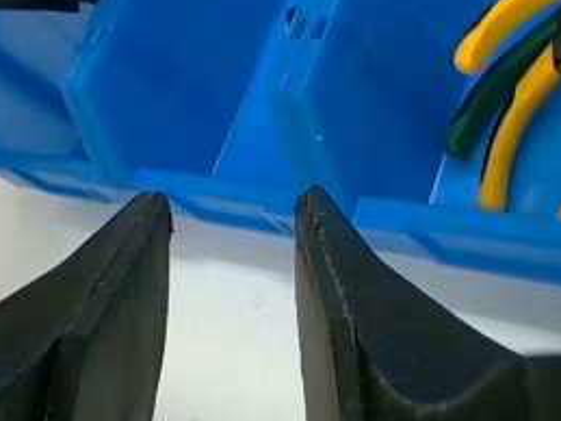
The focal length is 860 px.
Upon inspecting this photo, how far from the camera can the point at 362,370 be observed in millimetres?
76

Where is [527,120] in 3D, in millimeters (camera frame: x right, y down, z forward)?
(111, -41, 387)

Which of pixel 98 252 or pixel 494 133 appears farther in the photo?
pixel 494 133

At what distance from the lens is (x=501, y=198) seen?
389 mm

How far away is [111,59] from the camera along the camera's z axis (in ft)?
1.495

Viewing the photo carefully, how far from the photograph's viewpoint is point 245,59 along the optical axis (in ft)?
1.744

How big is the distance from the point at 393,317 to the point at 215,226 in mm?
418

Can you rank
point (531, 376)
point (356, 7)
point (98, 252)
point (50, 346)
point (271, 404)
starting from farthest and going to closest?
point (271, 404)
point (356, 7)
point (98, 252)
point (50, 346)
point (531, 376)

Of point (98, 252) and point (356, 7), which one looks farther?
point (356, 7)

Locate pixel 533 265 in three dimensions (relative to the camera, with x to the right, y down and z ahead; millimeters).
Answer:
(98, 21, 338)

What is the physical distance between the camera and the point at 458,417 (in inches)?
1.65

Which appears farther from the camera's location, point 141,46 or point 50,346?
point 141,46

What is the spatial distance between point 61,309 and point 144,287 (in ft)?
0.078

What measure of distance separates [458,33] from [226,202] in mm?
144

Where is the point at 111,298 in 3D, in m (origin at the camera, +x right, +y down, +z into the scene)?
(-0.019, 0.010, 0.097)

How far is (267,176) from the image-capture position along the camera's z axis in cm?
49.3

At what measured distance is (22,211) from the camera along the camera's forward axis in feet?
2.072

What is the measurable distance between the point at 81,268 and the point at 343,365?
0.042 m

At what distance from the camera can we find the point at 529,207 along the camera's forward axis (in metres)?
0.388

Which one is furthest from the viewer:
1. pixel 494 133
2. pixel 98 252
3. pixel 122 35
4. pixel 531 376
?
pixel 122 35

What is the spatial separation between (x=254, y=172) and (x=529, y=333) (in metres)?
0.193

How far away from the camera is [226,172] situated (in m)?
0.516

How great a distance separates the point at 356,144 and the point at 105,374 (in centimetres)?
29.3
